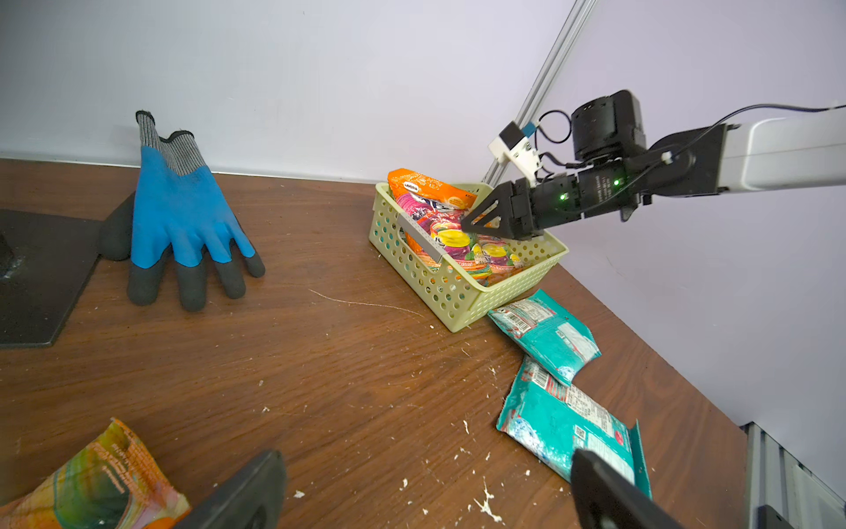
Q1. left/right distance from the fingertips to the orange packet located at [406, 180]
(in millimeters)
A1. 24 mm left

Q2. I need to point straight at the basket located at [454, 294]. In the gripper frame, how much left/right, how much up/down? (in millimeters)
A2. 37 mm right; 83 mm down

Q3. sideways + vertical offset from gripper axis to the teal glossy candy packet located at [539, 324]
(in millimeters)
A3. 164 mm right; 146 mm down

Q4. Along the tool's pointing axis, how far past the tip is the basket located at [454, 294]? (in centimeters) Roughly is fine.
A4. 26 cm

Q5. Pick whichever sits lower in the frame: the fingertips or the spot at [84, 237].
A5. the fingertips

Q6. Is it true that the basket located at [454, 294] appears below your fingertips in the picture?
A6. no

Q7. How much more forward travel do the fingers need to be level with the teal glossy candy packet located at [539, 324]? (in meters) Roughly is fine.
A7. 0.29 m

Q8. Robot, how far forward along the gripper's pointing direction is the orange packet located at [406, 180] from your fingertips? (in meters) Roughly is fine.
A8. 0.39 m

